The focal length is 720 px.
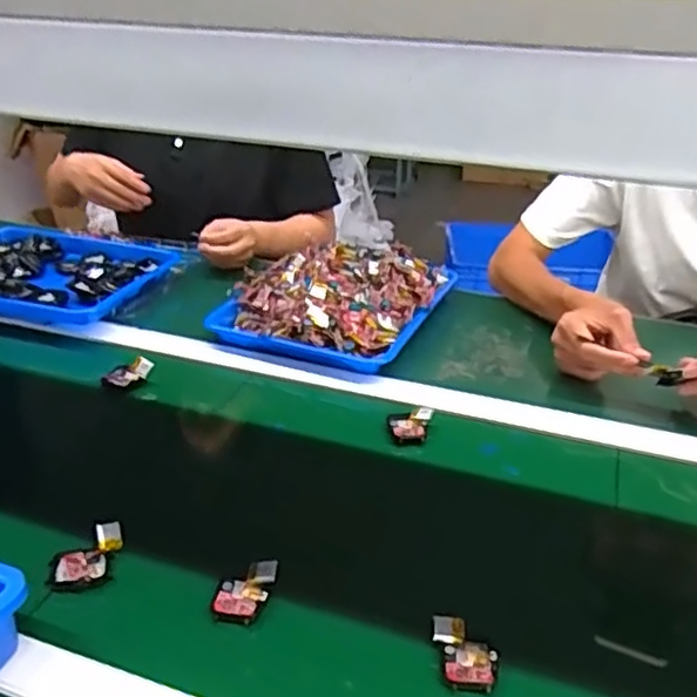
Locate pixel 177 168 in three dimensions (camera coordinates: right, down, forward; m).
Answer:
(-0.284, -0.299, 1.203)

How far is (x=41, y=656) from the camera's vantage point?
0.50 m

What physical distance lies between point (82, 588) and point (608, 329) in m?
0.57

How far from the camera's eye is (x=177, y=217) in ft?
4.05

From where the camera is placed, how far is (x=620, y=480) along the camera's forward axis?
67.6 cm

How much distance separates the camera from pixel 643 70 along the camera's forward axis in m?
0.23

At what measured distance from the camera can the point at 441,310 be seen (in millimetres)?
948

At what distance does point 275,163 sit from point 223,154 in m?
0.09

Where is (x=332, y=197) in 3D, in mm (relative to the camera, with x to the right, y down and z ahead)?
(-26, -247, 1187)

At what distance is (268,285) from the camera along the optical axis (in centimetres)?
89.3

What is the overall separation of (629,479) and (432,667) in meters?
0.30

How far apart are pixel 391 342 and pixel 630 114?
23.76 inches

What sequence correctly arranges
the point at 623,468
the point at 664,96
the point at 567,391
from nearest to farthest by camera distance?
the point at 664,96 < the point at 623,468 < the point at 567,391

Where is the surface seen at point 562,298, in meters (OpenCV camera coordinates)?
(0.262, -0.061, 0.886)

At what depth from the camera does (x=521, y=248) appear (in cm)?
99.9

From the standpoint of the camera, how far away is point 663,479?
668 mm

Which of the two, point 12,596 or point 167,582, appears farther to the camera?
point 167,582

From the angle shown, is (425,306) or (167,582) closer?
(167,582)

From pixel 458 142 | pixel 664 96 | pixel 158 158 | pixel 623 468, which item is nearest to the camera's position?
pixel 664 96

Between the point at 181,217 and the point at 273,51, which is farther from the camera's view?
the point at 181,217

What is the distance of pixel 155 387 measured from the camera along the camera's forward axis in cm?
79.8

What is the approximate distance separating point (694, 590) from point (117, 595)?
784 millimetres

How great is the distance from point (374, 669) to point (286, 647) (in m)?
0.06
